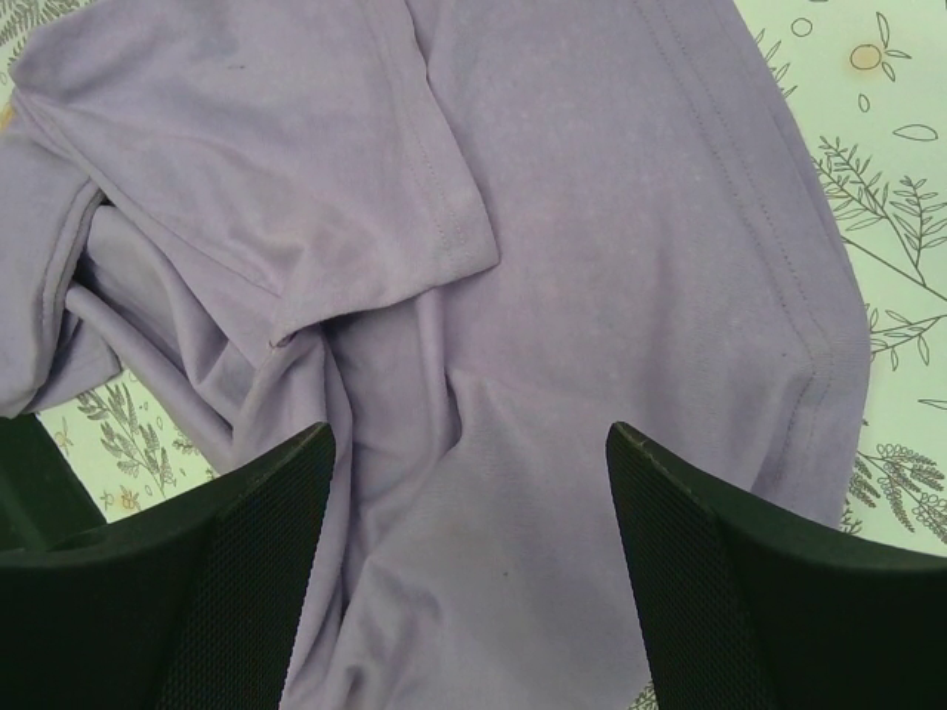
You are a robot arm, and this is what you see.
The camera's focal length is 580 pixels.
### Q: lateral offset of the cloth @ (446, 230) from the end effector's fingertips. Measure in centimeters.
left: 1.1 centimeters

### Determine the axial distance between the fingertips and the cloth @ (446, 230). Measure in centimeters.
11.2 centimeters

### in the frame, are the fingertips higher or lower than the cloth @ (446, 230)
lower

